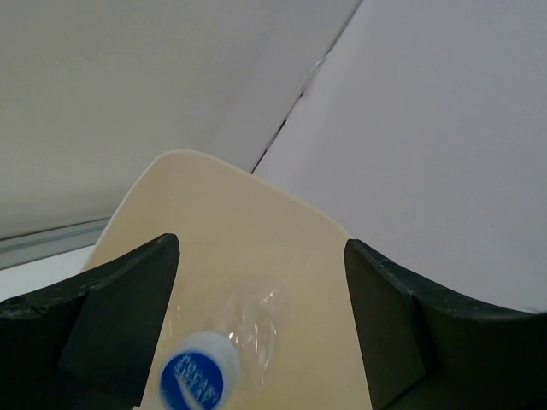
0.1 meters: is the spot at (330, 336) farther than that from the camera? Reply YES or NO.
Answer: YES
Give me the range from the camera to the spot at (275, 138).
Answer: 0.678 meters
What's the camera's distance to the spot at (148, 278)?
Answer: 0.117 meters
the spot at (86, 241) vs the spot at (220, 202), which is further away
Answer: The spot at (86, 241)
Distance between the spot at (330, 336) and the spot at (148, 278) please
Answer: 0.220 meters
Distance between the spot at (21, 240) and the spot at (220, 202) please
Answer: 0.295 meters
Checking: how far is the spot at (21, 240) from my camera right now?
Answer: 0.424 meters
